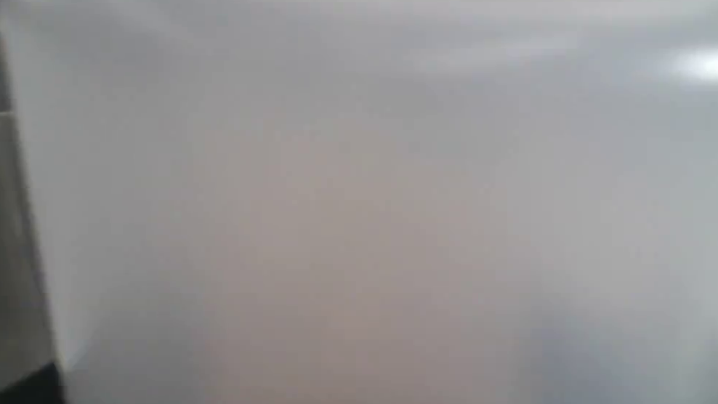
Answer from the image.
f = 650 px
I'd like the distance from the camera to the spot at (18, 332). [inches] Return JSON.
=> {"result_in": 7.4}
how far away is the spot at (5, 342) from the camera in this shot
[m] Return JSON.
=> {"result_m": 0.190}
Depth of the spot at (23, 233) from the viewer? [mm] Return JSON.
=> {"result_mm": 173}
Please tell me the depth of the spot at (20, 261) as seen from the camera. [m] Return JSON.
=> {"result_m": 0.176}
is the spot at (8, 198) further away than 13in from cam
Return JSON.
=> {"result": false}
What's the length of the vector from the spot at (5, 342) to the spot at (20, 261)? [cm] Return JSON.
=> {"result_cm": 3.1}
